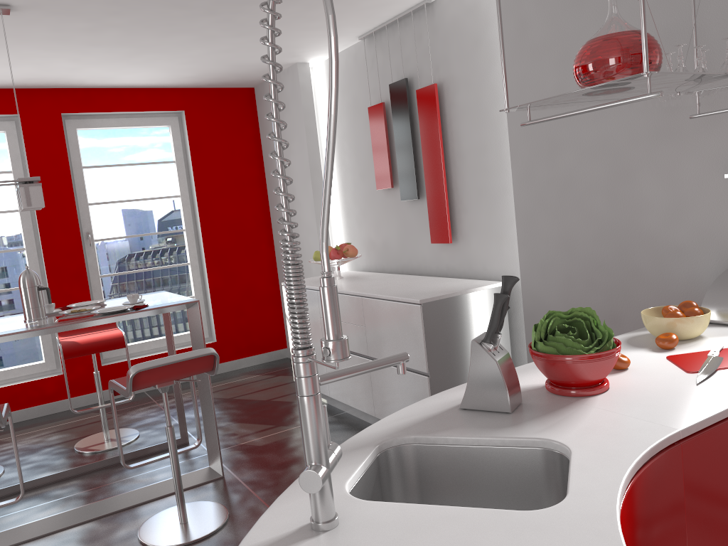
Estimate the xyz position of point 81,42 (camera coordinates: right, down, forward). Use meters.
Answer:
(-1.76, -1.44, 3.93)

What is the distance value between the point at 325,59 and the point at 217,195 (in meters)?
1.60

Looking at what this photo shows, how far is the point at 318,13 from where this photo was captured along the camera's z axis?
3.88 metres

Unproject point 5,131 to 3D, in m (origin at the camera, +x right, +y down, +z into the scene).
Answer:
(-2.84, -1.12, 5.00)

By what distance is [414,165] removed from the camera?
4222 millimetres

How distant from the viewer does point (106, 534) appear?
298 centimetres

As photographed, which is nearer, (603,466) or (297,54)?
(603,466)

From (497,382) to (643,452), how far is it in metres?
0.37

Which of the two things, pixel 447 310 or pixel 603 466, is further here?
pixel 447 310

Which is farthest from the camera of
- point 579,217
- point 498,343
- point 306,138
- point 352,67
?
point 306,138

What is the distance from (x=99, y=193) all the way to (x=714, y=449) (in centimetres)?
513

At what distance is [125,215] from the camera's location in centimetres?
549

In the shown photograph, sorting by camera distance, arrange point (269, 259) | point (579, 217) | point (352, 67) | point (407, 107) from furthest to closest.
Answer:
point (269, 259) > point (352, 67) > point (407, 107) > point (579, 217)

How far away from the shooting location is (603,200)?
2807 millimetres

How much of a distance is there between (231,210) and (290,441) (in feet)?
8.64

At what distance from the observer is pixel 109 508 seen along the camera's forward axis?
10.5 ft

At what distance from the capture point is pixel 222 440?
4080mm

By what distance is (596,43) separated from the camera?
61.0 inches

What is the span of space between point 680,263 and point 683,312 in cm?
61

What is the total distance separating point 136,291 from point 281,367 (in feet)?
4.77

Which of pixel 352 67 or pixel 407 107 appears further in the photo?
pixel 352 67

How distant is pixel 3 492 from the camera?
3557 mm

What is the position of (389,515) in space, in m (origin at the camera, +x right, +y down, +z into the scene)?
(0.04, 0.42, 1.09)
